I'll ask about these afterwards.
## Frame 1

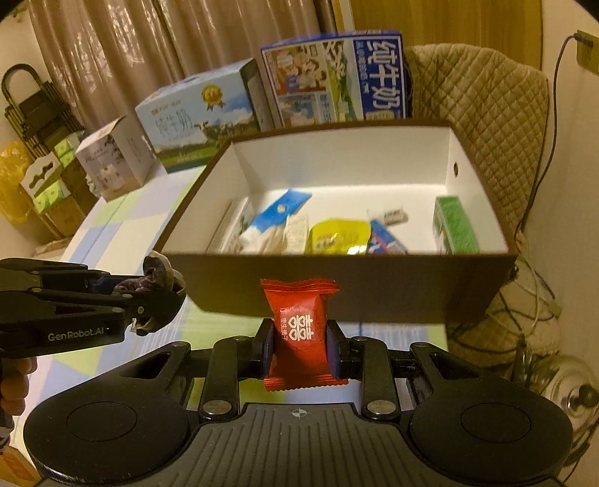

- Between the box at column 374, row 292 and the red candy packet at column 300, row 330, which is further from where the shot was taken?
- The box is further away.
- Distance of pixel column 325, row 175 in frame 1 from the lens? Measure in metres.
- Roughly 0.435 metres.
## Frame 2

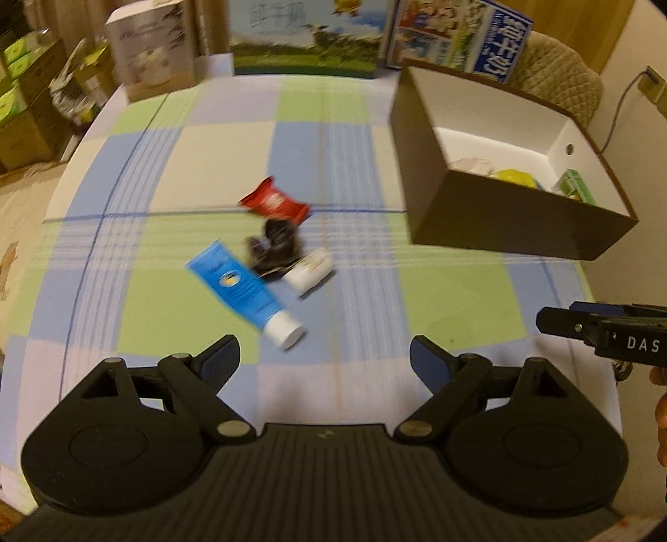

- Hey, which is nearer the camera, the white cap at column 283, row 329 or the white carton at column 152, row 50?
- Pretty sure it's the white cap.
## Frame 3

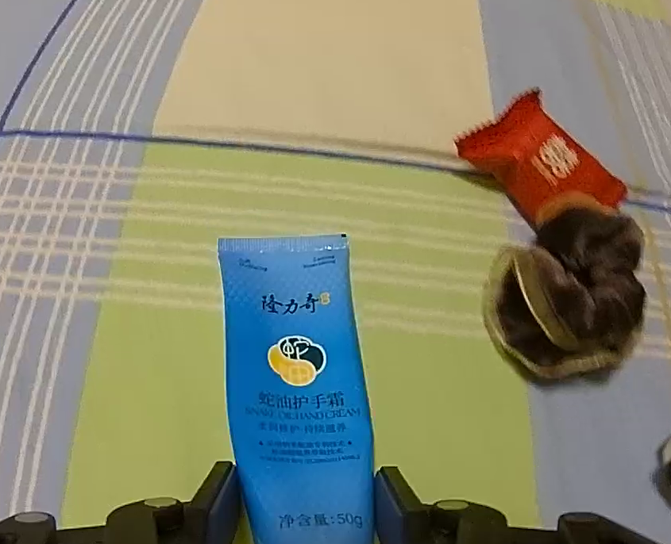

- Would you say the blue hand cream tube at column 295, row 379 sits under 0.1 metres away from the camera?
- no
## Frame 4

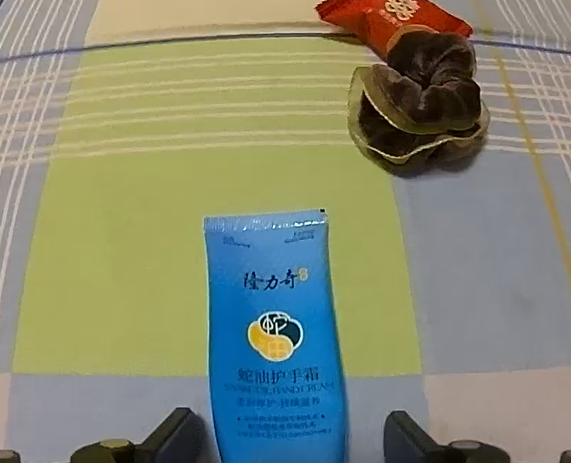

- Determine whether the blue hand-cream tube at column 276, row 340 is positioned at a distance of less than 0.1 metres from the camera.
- no
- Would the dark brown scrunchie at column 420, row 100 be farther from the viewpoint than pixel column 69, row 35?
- no
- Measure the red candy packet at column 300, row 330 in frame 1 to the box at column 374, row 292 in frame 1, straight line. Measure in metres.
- It comes to 0.127 metres.
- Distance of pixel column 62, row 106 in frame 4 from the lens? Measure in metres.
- 0.235 metres or so.
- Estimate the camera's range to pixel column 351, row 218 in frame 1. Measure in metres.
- I'd say 0.400 metres.
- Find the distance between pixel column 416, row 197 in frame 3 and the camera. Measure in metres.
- Around 0.229 metres.
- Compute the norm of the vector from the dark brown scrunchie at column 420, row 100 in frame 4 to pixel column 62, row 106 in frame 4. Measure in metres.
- approx 0.163 metres
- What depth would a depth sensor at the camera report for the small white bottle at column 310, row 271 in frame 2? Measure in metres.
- Depth: 0.290 metres.
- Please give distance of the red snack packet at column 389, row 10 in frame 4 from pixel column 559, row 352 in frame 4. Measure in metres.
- It's about 0.171 metres.
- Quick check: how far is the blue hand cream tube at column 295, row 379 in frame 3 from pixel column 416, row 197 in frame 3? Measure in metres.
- I get 0.107 metres.
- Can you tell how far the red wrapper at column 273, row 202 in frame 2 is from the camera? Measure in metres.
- Estimated at 0.330 metres.
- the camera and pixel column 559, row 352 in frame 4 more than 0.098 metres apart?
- yes
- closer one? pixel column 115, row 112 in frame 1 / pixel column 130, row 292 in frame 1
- The nearer one is pixel column 130, row 292 in frame 1.
